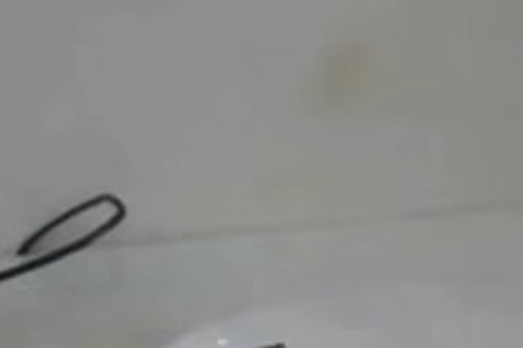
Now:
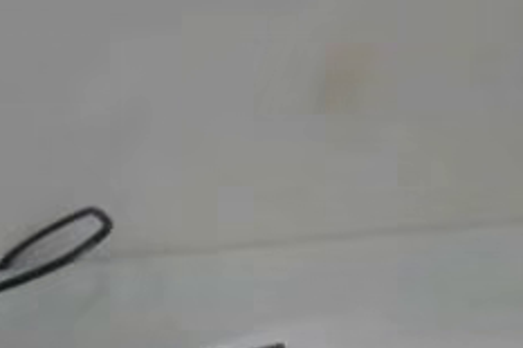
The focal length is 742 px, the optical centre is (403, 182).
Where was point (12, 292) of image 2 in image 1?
[32, 275]
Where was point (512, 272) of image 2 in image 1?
[507, 254]
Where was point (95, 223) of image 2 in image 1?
[110, 209]
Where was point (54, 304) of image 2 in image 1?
[71, 286]
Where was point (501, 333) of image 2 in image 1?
[492, 310]
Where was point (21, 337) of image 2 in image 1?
[40, 317]
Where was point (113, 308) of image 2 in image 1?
[126, 290]
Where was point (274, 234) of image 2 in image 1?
[280, 220]
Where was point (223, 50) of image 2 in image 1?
[229, 43]
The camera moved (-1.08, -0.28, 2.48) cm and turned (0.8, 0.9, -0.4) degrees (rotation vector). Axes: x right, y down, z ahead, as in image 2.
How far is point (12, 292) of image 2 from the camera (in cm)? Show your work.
Match in image 1: (32, 275)
Lens distortion: small
Corrected for the turn = (32, 275) rotated by (-0.8, -0.9, 0.4) degrees = (16, 284)
Parallax in y = 284 - 292 = -8 px, too small to triangulate
Depth by eye ≈ 61.3 cm
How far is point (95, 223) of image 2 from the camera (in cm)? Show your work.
Match in image 1: (110, 209)
Lens distortion: small
Corrected for the turn = (110, 209) rotated by (-0.8, -0.9, 0.4) degrees = (96, 217)
Parallax in y = 217 - 223 = -6 px, too small to triangulate
Depth by eye ≈ 66.5 cm
